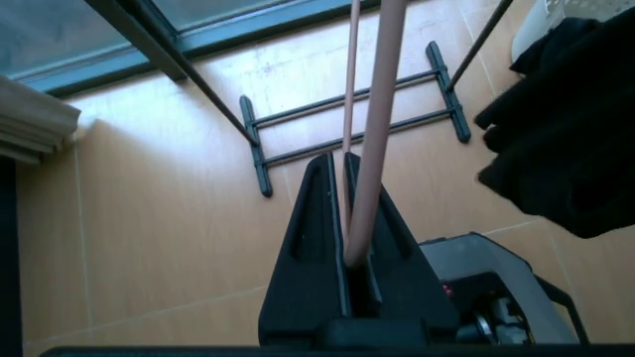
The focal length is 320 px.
**Distance between the spot at (109, 287) and the spot at (230, 80) please
Answer in centimeters. Number only.**
88.0

**how far apart the spot at (244, 159) and the spot at (405, 109)
Answer in centimeters. Number only.**
61.7

**Kindly provide the distance between the spot at (60, 149) and the spot at (268, 34). Answer in centimeters. Number only.**
93.6

**Quick one: depth of the spot at (60, 149) in centimeters? Number only.**
125.2

**Is the separation between the spot at (244, 159) and the camera under 200cm? Write 1 for yes and 0 for no.**
1

**How far is the spot at (405, 109) from me, looking through this camera in centimeters? Number only.**
118.5

**Estimate the distance from the camera to the spot at (268, 34). Answer in centimeters. Number only.**
126.2

